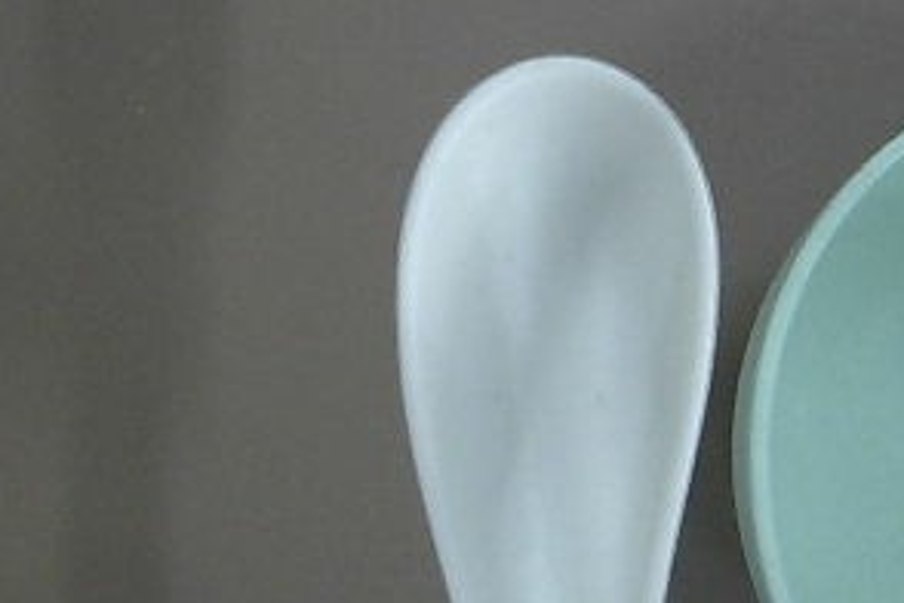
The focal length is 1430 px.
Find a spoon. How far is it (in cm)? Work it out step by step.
Position in the image: (561, 272)
Opposite edges: (413, 443), (696, 443)
Apparent size = 696 - 413 = 283 px
Actual size: about 3.4 cm
Distance = focal length * actual size / apparent size = 1430 * 3.4 / 283 = 17.2 cm
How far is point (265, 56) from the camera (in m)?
0.28
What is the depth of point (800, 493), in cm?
27.2
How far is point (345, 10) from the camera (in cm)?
28.8
